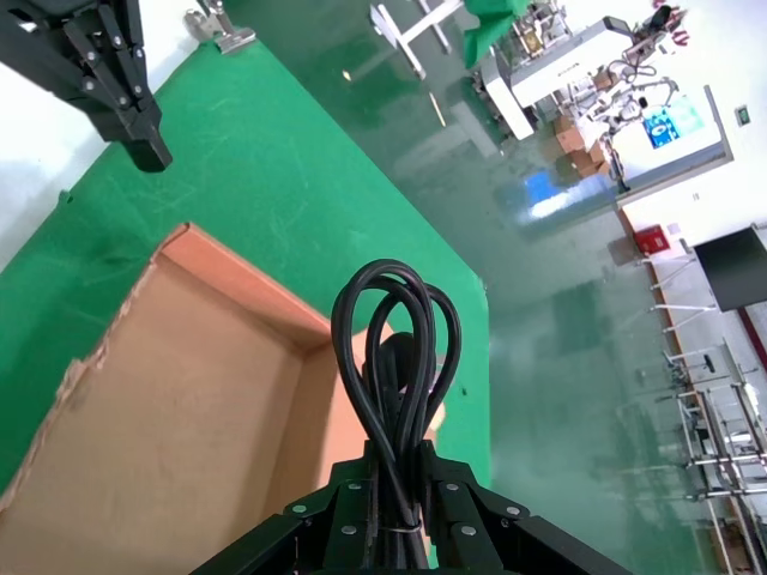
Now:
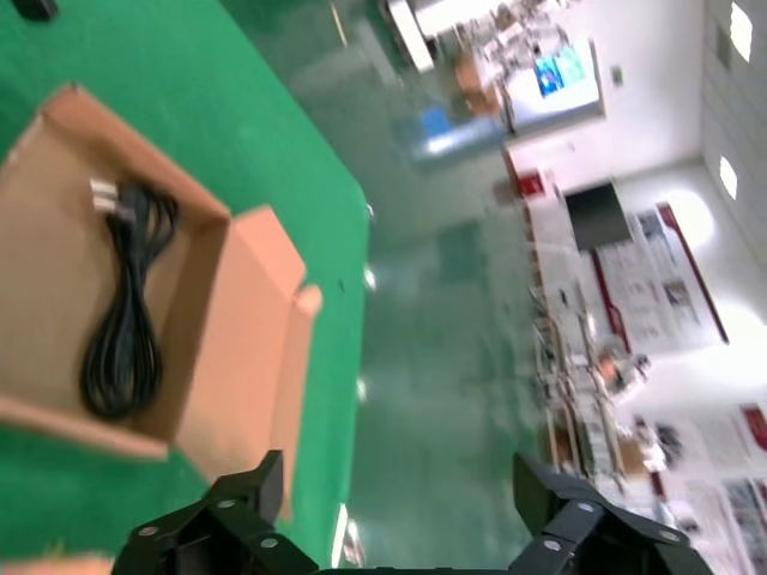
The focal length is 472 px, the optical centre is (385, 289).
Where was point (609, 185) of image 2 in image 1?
[749, 230]
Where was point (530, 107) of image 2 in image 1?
[642, 160]
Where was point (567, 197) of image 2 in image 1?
[697, 249]
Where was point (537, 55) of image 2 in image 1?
[644, 109]
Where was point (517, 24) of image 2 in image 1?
[621, 83]
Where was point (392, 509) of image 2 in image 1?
out of view
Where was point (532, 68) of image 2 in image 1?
[640, 122]
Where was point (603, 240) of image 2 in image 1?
[751, 294]
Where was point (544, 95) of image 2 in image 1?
[657, 147]
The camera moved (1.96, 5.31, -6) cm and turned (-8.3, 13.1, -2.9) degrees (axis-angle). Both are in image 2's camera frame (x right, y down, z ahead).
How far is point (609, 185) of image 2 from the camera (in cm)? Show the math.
In image 1: (749, 230)
Lens distortion: small
Without the rotation = (749, 230) rotated by (8.3, -13.1, 2.9) degrees = (610, 185)
Shift in x = 610 − 609 = 1 px, too small to triangulate
Estimated depth ≈ 609.9 cm
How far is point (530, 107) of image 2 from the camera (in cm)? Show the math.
In image 1: (642, 160)
Lens distortion: small
Without the rotation = (642, 160) rotated by (8.3, -13.1, 2.9) degrees = (531, 109)
Shift in y = 109 − 107 = 2 px, too small to triangulate
Estimated depth ≈ 629.6 cm
